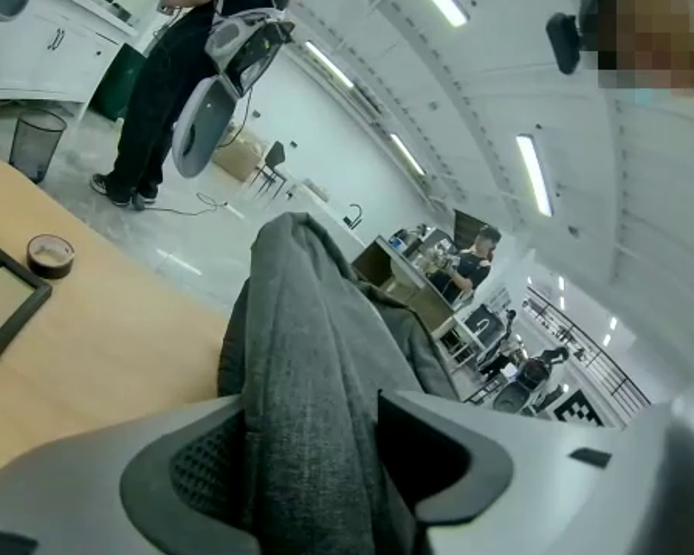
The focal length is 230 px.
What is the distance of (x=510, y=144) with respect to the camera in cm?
242.9

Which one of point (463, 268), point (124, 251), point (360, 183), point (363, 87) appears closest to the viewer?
point (124, 251)

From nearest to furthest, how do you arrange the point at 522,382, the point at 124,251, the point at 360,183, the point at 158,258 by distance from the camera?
1. the point at 124,251
2. the point at 158,258
3. the point at 522,382
4. the point at 360,183

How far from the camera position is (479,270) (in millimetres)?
1697

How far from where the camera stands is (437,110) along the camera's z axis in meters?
3.008

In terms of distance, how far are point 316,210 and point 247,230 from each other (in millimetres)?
637

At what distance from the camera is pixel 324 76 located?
3.864 meters

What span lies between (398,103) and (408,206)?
2391 mm

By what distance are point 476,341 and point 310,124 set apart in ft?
16.476

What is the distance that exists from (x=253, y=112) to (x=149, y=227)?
4.467 m

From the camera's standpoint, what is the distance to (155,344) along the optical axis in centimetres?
18.2

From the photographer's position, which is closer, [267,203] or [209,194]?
[209,194]

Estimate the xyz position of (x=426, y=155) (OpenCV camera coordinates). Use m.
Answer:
(1.589, -2.366, 4.253)

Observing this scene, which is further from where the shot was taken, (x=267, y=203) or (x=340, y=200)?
(x=340, y=200)

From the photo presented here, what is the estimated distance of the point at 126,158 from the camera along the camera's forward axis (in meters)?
0.771

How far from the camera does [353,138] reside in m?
4.655

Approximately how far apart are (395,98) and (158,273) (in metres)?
4.446

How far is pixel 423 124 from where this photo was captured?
3664 mm

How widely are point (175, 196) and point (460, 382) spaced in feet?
13.446

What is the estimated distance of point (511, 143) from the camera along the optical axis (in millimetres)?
2385

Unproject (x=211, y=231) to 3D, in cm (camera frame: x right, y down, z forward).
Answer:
(-85.9, -30.1, 133.6)

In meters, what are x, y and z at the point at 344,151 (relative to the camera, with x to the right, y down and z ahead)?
(-0.007, -2.730, 4.741)
